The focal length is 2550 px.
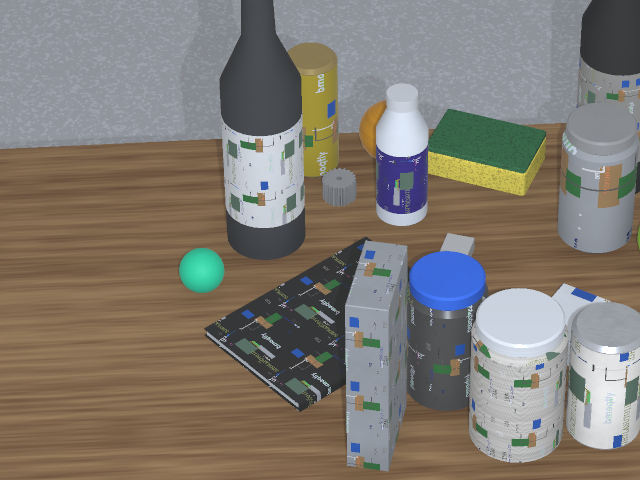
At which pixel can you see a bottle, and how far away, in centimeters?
(401, 159), 243.2 centimeters

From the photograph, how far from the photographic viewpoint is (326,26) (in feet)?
14.059

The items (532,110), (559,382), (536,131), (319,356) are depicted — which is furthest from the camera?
(532,110)

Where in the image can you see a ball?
(201, 270)

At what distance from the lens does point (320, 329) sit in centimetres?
235.7

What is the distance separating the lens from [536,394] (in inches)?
85.58

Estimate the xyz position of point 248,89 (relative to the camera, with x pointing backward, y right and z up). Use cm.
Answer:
(-232.7, -6.5, 13.8)

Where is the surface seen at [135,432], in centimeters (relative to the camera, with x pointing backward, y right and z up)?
(-226.9, -16.4, -17.2)

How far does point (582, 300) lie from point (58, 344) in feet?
1.598

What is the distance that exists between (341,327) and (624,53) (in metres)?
0.373

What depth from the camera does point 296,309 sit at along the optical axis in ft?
7.804

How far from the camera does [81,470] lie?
2.234m

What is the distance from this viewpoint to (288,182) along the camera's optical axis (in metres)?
2.398

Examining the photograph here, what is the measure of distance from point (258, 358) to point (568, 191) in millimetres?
340

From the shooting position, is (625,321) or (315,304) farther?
(315,304)

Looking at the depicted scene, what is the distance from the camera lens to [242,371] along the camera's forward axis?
7.638 ft

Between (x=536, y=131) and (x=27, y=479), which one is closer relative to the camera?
(x=27, y=479)

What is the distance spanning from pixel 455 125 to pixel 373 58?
1.674 metres

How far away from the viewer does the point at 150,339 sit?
2.364m
